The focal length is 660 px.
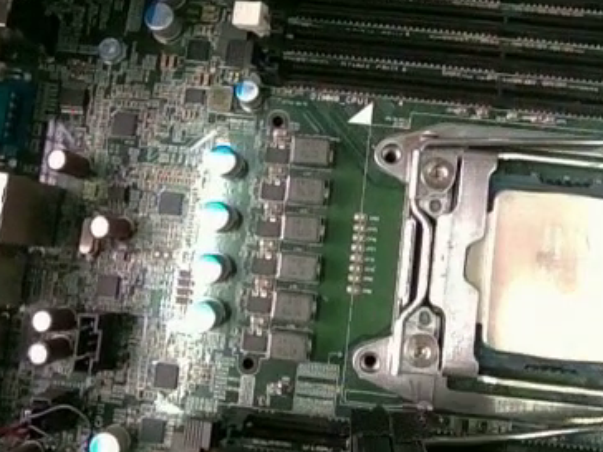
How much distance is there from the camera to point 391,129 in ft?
0.585

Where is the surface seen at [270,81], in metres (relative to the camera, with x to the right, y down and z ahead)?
(-0.008, -0.040, 0.179)

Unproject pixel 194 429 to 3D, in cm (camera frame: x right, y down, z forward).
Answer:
(-2.5, 4.8, 16.1)

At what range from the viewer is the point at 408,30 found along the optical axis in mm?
178

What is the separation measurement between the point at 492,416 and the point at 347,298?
0.049 meters

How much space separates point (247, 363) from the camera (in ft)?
0.587

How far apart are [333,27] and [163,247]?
0.253ft

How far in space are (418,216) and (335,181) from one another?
2.5cm

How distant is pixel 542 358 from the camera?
0.544ft

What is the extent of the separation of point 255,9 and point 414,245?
74 millimetres

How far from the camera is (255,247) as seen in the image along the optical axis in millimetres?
180

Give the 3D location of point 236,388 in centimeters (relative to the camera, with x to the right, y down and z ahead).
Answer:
(-1.7, 4.3, 17.9)

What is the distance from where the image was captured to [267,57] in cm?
16.9

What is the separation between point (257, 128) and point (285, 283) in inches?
1.72

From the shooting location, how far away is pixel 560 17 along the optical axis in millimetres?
171

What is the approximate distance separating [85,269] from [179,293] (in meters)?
0.027

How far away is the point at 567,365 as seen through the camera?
0.166 m

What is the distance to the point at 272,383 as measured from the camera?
0.585 ft
